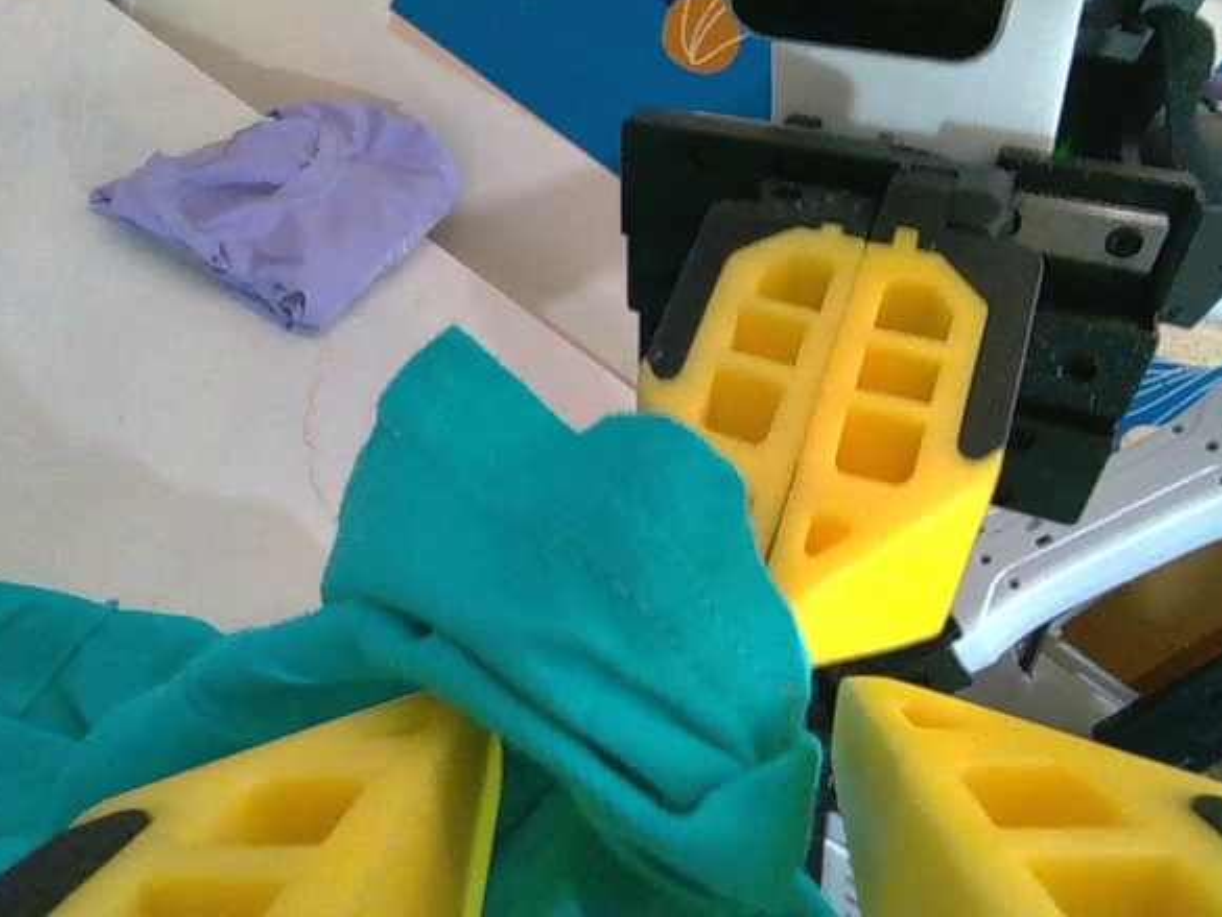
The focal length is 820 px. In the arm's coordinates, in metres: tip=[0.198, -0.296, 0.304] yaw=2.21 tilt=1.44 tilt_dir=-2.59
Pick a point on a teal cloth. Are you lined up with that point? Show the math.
Teal cloth: at (535, 571)
Going straight down, the gripper lands at: (668, 720)
Error right in the picture ≈ -0.025 m
Error up in the picture ≈ -0.003 m
Picture right, in the arm's axes = (cos(yaw), sin(yaw)) = (cos(2.21), sin(2.21)) = (-0.597, 0.803)
Picture up, in the arm's axes = (-sin(yaw), cos(yaw)) = (-0.803, -0.597)
Move = error right × picture right + error up × picture up = -0.025 × (-0.597, 0.803) + (-0.003) × (-0.803, -0.597) = (0.017, -0.018) m
Target = tip + move = (0.198, -0.296) + (0.017, -0.018) = (0.215, -0.314) m
Length of the move = √(0.017² + (-0.018)²) = 0.025 m
Lined up (within 0.02 m)? 0.025 ≥ 0.02, so no
